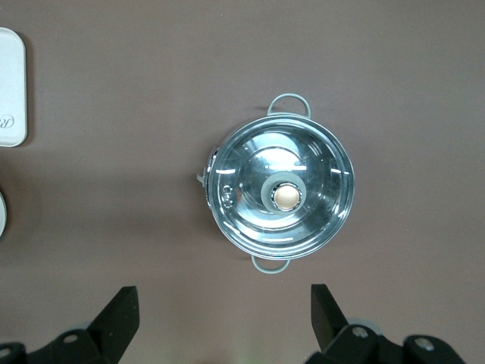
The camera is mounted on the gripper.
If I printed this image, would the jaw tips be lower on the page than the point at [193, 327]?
No.

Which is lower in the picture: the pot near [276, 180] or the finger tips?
In the picture, the finger tips appear lower than the pot near [276, 180].

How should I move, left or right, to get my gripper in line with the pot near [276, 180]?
Right, that's it.

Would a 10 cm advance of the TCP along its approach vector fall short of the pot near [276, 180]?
Yes

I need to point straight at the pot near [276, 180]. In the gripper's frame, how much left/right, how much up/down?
Move the gripper 6.3 cm right and 3.2 cm up.

